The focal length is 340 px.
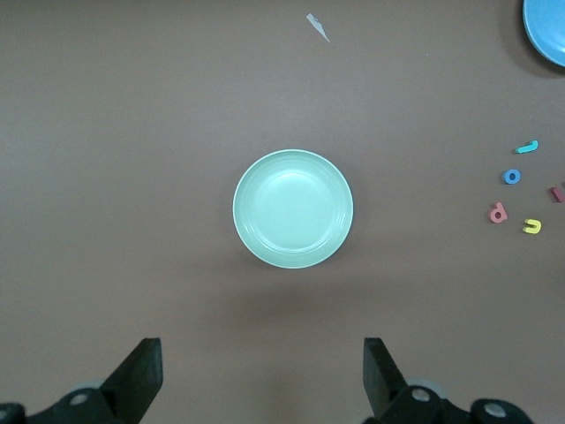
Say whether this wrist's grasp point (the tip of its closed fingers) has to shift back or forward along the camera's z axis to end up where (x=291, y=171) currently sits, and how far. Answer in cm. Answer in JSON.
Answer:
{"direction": "forward", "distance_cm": 41.2}

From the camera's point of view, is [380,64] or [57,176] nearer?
[380,64]

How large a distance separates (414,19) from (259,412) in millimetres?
733

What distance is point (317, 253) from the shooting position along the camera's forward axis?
1.899ft

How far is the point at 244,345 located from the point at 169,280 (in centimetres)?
18.0

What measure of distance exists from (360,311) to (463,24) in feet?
1.651

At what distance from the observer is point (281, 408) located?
635 mm

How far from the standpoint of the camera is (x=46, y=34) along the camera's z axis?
22.07 inches

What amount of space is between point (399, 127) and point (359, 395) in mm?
484

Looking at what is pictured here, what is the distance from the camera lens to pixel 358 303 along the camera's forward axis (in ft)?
1.987

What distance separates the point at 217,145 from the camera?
0.577 metres

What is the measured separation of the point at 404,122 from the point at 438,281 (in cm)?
28.1

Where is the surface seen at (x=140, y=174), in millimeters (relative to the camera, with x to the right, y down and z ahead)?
(-248, -71, 587)

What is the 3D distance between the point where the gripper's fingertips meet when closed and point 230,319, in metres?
0.476

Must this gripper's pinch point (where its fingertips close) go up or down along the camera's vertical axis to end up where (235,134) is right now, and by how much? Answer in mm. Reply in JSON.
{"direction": "up", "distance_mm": 198}

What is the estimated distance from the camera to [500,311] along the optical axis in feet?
1.971

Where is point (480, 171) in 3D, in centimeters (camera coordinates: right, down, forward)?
(32.9, -7.4, 57.1)

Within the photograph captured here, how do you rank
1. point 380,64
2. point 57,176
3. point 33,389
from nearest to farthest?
point 380,64
point 57,176
point 33,389

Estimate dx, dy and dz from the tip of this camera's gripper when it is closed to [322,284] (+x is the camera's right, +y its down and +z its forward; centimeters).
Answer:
(7.6, 5.9, 43.9)

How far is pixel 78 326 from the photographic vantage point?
625 mm

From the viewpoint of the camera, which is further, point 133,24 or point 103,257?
point 103,257

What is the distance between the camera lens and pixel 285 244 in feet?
1.934

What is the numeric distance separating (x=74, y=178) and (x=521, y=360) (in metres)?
0.856

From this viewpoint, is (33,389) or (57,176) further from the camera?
(33,389)

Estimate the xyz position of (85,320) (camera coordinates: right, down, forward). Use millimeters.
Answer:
(-368, 192, 623)

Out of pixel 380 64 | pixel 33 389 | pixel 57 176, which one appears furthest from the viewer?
pixel 33 389

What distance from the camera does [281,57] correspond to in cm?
55.6
